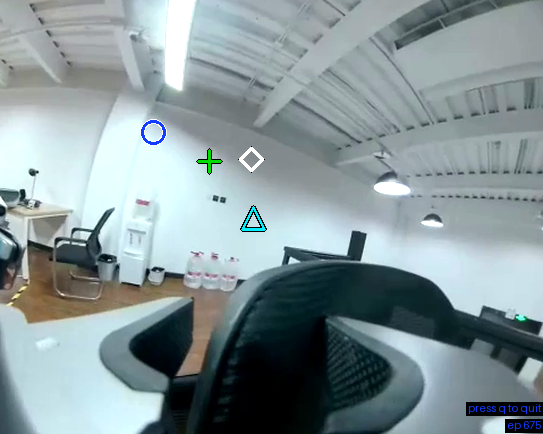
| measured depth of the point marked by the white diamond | 2.9m |
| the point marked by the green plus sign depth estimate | 2.6m |
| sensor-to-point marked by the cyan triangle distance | 2.9m |
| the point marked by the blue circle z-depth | 2.2m |
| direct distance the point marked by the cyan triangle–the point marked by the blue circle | 2.2m |
